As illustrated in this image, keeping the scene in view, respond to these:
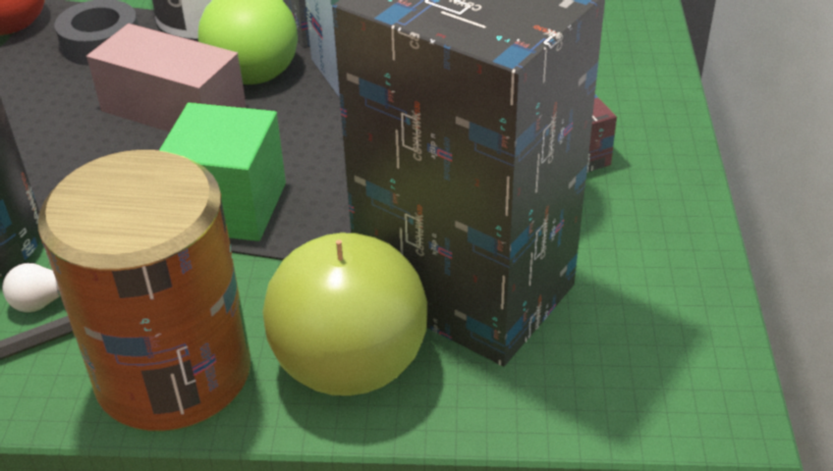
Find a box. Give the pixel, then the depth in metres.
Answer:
(472, 151), 0.443 metres

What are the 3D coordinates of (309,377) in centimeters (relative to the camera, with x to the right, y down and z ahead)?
(-4.7, 6.2, 47.4)

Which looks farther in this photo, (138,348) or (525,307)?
(525,307)

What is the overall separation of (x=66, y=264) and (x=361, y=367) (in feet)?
0.427

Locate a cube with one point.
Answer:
(235, 160)

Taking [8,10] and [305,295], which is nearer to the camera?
[305,295]

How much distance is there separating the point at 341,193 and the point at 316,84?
0.111m

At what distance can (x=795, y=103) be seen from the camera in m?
1.123

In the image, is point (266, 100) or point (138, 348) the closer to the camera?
point (138, 348)

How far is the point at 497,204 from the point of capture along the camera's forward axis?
1.483 ft

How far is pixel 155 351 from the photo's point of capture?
0.452 metres

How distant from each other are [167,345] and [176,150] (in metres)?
0.143

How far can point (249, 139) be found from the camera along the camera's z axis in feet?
1.858

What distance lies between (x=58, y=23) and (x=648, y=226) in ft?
1.348

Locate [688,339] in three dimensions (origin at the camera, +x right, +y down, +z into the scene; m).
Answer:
(0.132, 0.051, 0.527)

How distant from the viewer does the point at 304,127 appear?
659 millimetres

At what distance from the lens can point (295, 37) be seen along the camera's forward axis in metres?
0.679

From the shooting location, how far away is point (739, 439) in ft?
1.581

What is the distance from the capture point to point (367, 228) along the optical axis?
51.7cm
